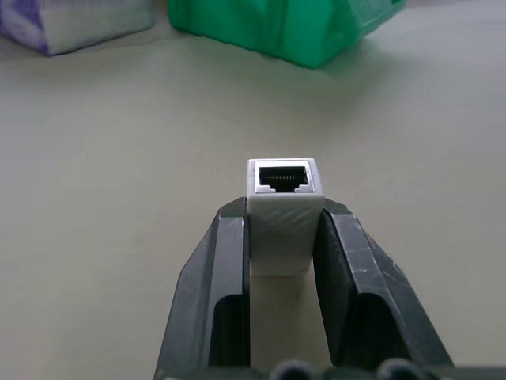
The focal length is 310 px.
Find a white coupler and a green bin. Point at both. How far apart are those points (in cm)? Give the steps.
White coupler: pixel (285, 207), depth: about 7.9 cm
Green bin: pixel (292, 28), depth: about 20.5 cm
Gap in the image plane: about 11.4 cm
Depth gap = 20.5 - 7.9 = 12.6 cm
Distance = sqrt(gap in the image plane^2 + depth gap^2) = sqrt(11.4^2 + 12.6^2) = 17.0 cm
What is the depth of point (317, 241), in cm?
8.4
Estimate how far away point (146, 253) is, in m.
0.103
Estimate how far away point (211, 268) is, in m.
0.063
